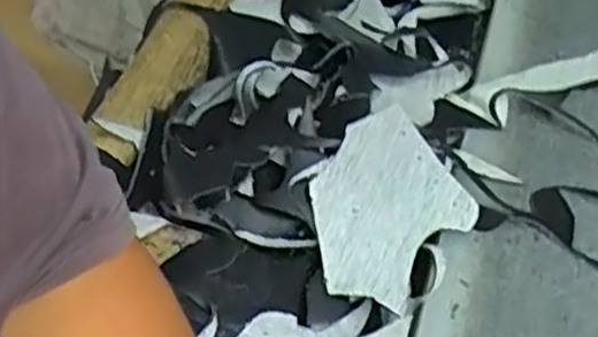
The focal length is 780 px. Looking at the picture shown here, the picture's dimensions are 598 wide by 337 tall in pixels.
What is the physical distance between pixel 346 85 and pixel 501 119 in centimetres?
11.1

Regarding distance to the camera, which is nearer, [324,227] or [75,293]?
[75,293]

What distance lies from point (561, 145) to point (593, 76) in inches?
2.99

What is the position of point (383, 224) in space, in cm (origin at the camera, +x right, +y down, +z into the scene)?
(5.2, 3.5, 47.9)

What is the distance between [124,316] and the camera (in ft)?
1.016

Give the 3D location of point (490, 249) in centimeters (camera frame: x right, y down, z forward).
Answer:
(11.9, 5.0, 48.1)

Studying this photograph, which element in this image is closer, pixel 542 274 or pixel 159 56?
pixel 542 274

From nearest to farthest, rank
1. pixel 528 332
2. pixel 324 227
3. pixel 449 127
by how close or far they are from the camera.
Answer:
pixel 528 332
pixel 324 227
pixel 449 127

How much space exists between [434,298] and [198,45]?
24.2cm

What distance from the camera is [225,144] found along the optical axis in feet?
1.678

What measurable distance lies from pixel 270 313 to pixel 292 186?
0.083 meters

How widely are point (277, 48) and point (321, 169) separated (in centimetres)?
10.3

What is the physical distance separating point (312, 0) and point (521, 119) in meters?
0.193

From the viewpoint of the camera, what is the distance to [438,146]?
1.714 feet

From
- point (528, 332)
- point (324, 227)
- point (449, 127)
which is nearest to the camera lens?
point (528, 332)

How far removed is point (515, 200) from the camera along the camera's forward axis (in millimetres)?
502

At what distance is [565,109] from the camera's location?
56.7 cm

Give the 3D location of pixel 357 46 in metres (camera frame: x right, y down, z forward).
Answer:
(0.043, -0.090, 0.579)

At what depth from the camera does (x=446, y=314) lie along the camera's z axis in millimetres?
442

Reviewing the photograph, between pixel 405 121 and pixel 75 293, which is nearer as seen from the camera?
pixel 75 293

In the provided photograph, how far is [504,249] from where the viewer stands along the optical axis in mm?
485

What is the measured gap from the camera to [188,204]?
487 mm

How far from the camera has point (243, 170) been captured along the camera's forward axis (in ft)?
1.636
